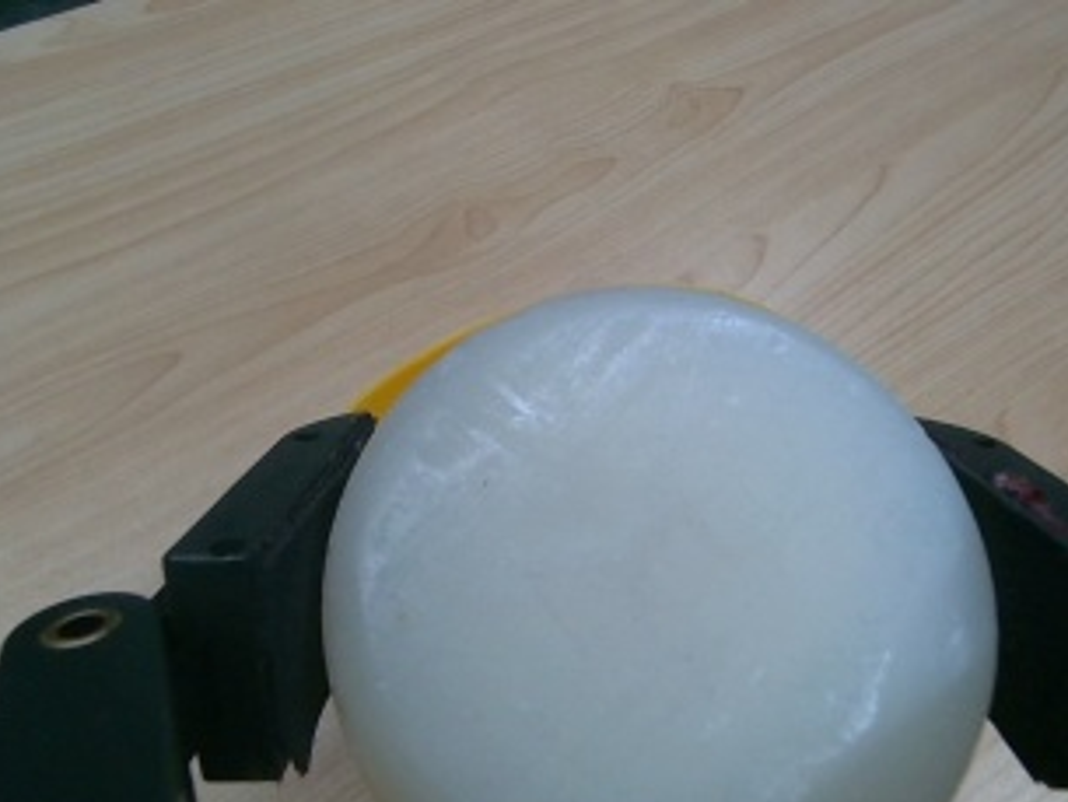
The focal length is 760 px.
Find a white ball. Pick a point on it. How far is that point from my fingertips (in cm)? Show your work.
Where the fingertips would meet: pixel (622, 471), depth ~ 11.4 cm
White ball: pixel (663, 600), depth ~ 6.8 cm
Forward = object depth - fingertip depth = 6.8 - 11.4 = -4.6 cm
Right of the fingertips ~ 0.0 cm
Down from the fingertips ~ 0.9 cm
Total distance = sqrt(forward**2 + right**2 + down**2) = sqrt((-4.6)**2 + 0.0**2 + 0.9**2) = 4.7 cm
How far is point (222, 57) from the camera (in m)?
0.292
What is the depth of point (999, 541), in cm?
7.9
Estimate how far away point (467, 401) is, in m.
0.075
